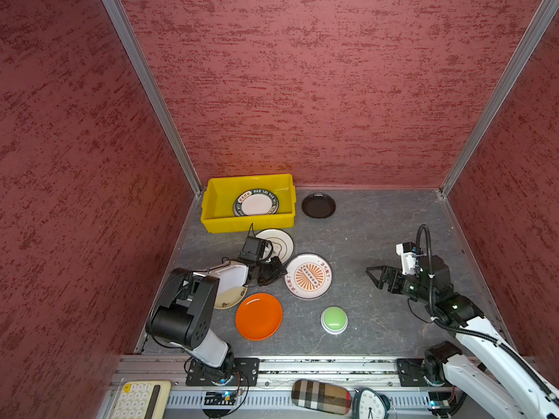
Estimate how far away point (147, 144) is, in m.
0.898
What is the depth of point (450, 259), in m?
1.012
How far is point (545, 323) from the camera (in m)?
0.743
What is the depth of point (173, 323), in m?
0.453
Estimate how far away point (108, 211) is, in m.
0.720
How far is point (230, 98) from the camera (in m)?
0.940
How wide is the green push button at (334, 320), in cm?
9.1
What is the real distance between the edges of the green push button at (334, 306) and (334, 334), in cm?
8.8
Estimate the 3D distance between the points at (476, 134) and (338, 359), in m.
0.986
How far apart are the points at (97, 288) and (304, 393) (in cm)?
61.6
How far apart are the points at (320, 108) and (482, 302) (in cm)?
92.2
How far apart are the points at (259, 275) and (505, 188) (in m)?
0.897
